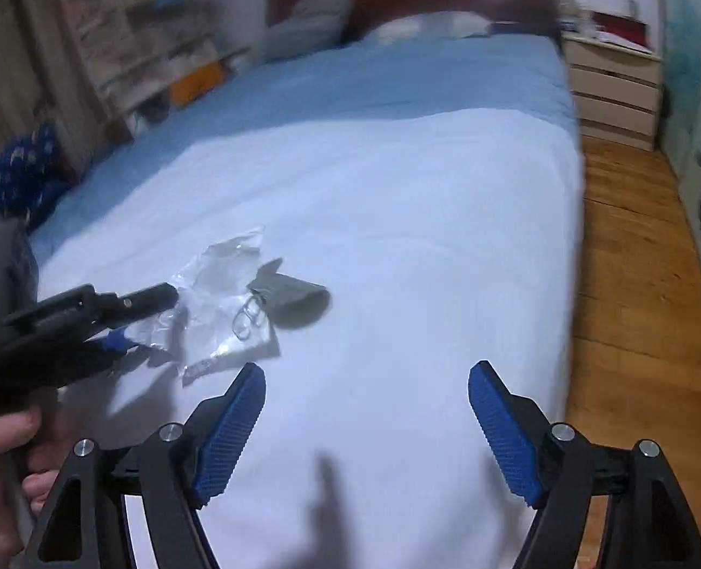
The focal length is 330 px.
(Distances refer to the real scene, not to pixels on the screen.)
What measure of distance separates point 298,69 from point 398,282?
139.3 centimetres

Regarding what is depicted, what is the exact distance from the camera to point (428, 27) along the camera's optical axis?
1.241m

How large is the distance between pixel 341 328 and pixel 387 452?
9.1cm

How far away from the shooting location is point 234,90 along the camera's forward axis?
1.354m

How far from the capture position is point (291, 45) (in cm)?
153.2

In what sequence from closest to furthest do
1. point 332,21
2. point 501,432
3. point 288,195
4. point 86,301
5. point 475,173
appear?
point 501,432
point 86,301
point 475,173
point 288,195
point 332,21

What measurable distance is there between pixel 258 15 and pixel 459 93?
2.413 meters

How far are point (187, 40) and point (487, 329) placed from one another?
3.013 m

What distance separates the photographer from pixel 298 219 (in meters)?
0.347

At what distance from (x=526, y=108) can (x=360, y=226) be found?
0.420m

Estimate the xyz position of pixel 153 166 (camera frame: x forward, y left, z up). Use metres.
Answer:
(0.823, 0.597, 0.352)

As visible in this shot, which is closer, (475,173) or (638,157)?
(475,173)

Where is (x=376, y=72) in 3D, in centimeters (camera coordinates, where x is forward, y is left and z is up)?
(85.1, -7.1, 64.3)

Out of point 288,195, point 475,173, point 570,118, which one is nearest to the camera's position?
point 475,173

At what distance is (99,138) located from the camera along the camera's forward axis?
1.736 meters

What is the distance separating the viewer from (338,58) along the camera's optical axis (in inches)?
47.80

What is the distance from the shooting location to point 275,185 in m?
0.438

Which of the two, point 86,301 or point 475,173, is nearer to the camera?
point 86,301

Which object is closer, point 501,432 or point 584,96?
point 501,432

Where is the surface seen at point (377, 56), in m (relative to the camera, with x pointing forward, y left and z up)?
(1.054, -0.093, 0.882)

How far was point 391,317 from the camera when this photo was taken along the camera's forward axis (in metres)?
0.223

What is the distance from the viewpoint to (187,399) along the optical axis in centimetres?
20.5

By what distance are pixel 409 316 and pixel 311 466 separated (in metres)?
0.116
